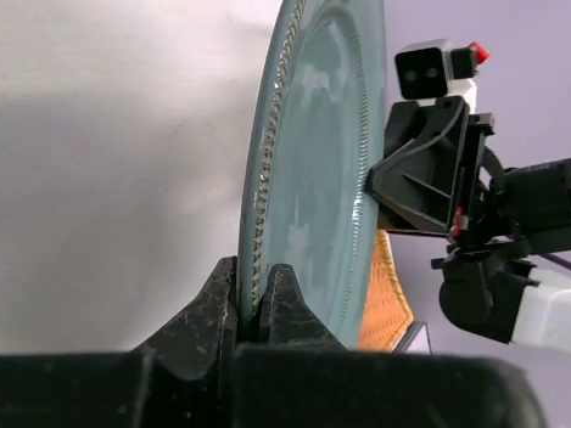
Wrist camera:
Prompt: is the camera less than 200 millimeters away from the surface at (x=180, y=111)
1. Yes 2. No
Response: 2. No

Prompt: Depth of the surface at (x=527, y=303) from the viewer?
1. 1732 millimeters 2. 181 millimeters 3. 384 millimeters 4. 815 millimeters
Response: 3. 384 millimeters

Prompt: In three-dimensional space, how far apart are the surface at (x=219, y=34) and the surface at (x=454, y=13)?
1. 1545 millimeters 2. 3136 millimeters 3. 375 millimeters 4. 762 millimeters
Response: 3. 375 millimeters

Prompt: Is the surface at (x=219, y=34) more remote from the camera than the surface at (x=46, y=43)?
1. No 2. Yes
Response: 2. Yes

